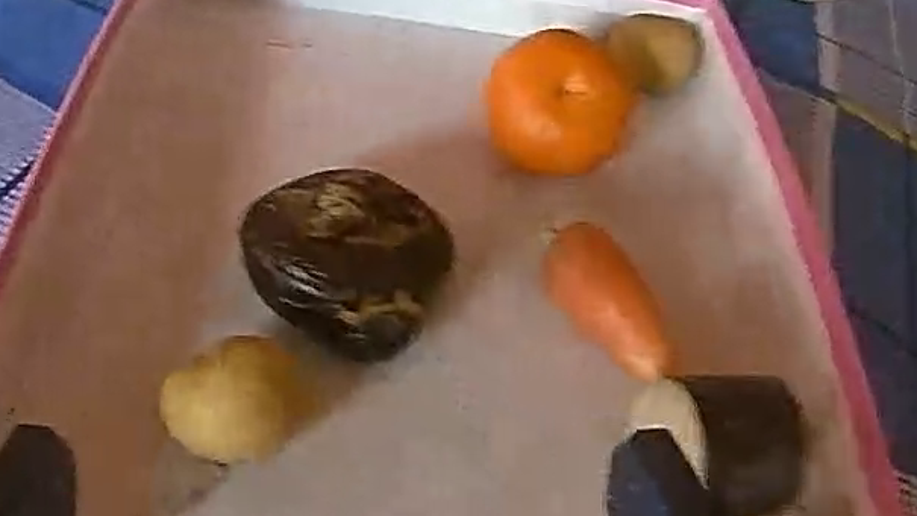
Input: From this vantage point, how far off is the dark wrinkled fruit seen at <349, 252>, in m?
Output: 0.200 m.
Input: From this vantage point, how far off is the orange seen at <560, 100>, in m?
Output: 0.244 m.
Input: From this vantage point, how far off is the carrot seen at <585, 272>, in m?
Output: 0.214 m.
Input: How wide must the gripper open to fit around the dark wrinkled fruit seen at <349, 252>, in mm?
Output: 46 mm.
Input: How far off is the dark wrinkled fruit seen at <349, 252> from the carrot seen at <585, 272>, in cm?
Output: 5.8 cm.
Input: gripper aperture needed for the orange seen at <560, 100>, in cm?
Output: 4.0 cm.
